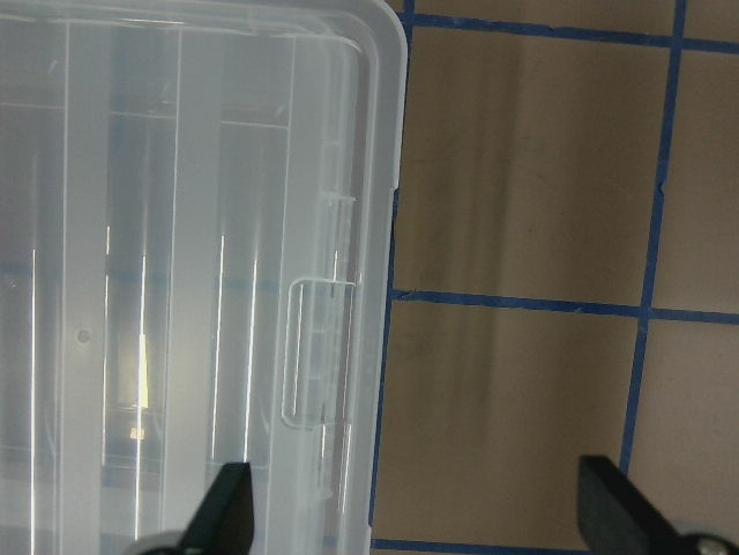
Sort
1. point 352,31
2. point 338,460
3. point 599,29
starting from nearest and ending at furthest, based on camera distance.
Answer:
1. point 352,31
2. point 338,460
3. point 599,29

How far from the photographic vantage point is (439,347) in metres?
0.490

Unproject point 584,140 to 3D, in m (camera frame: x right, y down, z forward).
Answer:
(0.187, -0.120, 0.472)

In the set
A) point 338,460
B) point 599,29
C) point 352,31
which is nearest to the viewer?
point 352,31

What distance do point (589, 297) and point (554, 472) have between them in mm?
168

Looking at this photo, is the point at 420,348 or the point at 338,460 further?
the point at 420,348

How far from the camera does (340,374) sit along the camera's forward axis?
1.111 feet

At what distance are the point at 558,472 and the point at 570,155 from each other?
0.960ft

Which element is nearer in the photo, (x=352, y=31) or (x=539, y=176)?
(x=352, y=31)

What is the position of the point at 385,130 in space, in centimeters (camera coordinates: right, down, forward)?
(0.7, -7.6, 27.9)

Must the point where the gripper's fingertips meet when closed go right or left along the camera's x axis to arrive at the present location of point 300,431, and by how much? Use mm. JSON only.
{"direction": "left", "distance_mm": 62}

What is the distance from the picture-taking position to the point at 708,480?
0.509 m

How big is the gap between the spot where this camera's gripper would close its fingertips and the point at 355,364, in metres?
0.147

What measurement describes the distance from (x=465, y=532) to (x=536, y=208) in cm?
31.0

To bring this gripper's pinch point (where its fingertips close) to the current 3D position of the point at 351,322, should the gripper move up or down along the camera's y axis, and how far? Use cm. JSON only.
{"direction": "up", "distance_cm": 3.2}

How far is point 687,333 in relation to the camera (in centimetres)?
49.3

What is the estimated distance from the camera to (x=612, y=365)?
49.5cm

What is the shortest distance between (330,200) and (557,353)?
260 millimetres

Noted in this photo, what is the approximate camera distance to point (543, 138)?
1.545ft

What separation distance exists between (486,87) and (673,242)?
8.61 inches

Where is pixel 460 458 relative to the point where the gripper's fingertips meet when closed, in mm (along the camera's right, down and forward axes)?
(71, 111, 342)

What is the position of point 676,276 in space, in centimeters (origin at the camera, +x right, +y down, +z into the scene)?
(27.6, -0.1, 48.7)

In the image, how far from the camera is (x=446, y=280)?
0.483 m

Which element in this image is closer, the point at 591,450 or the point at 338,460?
the point at 338,460

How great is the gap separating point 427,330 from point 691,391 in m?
0.254

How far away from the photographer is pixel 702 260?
0.486 m

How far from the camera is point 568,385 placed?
49.6 centimetres
